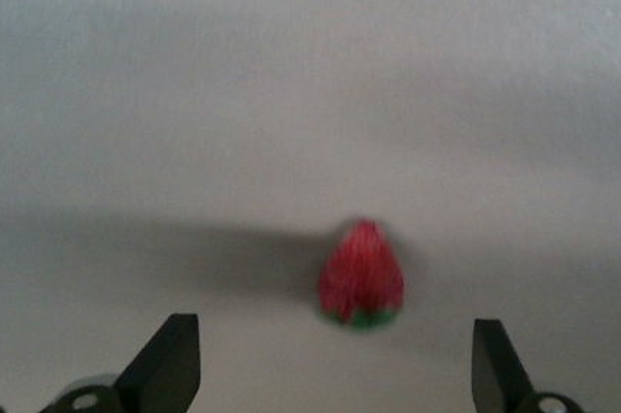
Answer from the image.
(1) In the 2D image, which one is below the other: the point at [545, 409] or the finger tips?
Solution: The point at [545, 409].
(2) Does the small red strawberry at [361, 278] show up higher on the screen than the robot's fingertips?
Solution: Yes.
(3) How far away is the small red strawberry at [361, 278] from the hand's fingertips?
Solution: Approximately 1.8 in.
